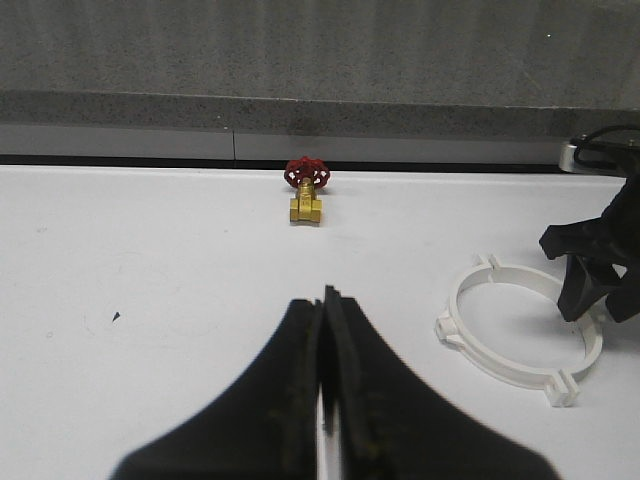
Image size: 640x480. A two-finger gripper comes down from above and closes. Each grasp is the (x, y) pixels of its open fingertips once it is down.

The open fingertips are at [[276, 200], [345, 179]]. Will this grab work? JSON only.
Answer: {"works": false, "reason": "blocked"}

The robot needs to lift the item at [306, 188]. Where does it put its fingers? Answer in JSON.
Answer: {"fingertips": [[287, 193], [325, 196]]}

